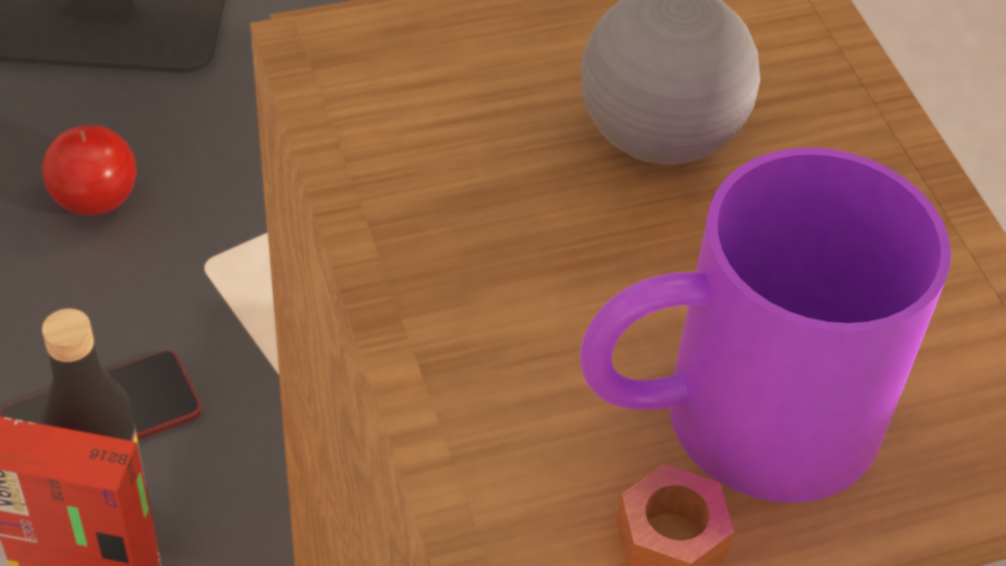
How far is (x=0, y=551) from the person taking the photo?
217.0 cm

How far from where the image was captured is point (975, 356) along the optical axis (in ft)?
1.99

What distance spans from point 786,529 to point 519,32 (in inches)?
9.78

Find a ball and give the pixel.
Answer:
(670,77)

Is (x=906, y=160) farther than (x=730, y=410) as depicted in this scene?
Yes

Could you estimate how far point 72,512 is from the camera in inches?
43.83

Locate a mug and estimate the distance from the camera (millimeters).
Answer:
[769,363], 511 millimeters

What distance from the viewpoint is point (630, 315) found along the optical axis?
0.52 m

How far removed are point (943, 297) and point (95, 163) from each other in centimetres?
94.0

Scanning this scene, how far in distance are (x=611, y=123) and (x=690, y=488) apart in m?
0.15

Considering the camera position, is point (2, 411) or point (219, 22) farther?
point (219, 22)

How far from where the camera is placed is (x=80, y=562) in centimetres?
116.3

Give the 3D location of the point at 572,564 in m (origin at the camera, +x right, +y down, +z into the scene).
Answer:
(0.022, 0.089, 0.543)

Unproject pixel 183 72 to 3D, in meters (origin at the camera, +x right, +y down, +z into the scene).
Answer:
(-0.294, -0.194, 1.577)

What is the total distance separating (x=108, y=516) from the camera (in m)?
1.11

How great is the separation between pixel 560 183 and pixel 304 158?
9.8cm

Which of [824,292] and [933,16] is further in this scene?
[933,16]

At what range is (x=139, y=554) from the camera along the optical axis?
1163mm

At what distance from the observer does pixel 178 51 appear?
1.58 m
